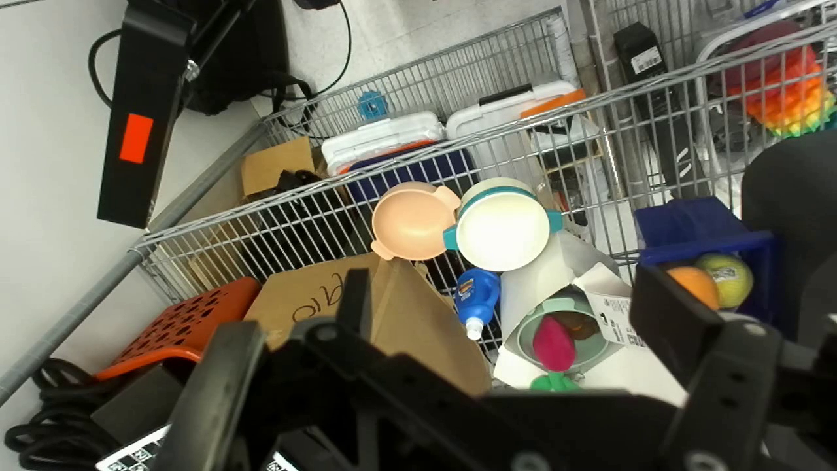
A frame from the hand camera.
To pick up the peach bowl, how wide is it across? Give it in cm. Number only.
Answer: 11.9
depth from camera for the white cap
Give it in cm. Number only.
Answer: 68.7
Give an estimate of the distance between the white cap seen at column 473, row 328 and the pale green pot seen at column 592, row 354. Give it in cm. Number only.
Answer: 16.3
